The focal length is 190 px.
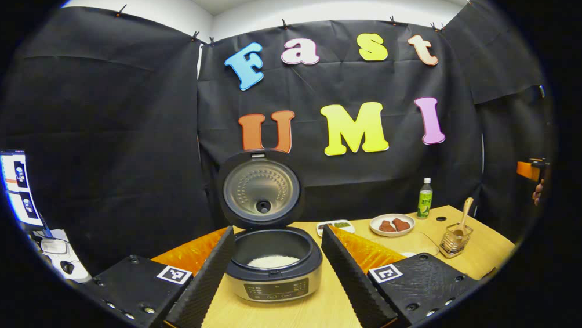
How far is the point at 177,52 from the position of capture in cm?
75.7

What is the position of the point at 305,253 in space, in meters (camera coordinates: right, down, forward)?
(0.034, 0.235, 0.380)

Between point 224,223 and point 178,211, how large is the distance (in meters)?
0.303

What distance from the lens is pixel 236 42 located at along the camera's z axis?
93.3 cm

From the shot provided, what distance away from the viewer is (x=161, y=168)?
76.6cm

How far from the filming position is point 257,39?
917 mm

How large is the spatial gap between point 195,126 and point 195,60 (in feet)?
1.696

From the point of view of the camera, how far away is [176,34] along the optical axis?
704 millimetres

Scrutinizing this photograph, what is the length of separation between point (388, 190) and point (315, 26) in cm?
119.9

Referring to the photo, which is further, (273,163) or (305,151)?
(305,151)

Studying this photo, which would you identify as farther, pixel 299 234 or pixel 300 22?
pixel 300 22

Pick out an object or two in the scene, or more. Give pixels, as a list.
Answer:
- wooden table [313, 318]
- small divided dish [336, 223]
- rice cooker [273, 265]

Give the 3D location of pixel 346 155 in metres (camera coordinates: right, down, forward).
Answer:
(0.286, -0.044, 0.920)

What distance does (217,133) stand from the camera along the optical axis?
979mm

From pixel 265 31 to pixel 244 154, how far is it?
107.5cm

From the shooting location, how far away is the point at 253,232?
0.441 metres

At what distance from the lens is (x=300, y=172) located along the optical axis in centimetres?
44.0

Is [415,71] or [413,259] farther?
[415,71]
